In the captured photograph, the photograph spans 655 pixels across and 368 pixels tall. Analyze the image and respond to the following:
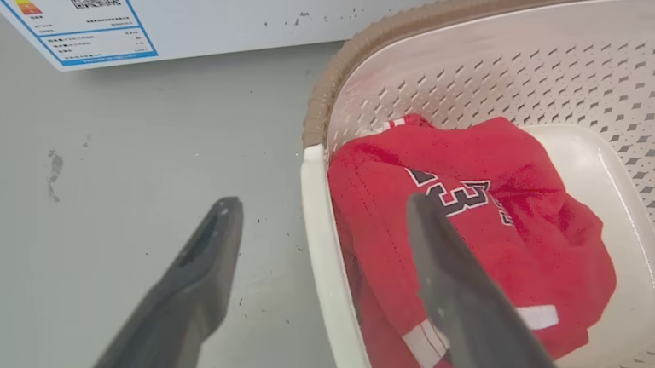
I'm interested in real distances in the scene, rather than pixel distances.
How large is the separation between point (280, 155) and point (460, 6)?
194mm

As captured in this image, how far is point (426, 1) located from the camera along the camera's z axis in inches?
12.45

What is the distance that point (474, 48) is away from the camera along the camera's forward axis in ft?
0.849

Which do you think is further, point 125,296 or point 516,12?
point 125,296

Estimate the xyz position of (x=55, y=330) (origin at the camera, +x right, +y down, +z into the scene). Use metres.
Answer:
(-0.212, 0.114, 0.324)

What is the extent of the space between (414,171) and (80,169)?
0.289 metres

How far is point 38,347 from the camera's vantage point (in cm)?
32.0

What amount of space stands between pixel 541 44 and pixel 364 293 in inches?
7.83

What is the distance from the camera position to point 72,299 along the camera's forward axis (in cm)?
33.1

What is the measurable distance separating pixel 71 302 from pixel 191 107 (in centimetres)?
18.9

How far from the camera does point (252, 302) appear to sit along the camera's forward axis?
1.092ft

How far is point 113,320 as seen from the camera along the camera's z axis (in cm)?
32.7

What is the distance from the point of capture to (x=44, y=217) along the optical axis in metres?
0.350

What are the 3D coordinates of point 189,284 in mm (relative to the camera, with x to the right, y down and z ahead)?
(-26, 19, 79)

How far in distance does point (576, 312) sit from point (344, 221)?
5.70 inches

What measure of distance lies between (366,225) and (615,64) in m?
0.225

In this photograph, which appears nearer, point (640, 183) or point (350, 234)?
point (350, 234)

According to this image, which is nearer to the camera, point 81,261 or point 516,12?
point 516,12

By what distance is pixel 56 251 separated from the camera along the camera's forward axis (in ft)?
1.123

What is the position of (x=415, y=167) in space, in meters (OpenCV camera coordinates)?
(0.053, -0.010, 0.250)

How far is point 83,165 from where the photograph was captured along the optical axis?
1.192 feet
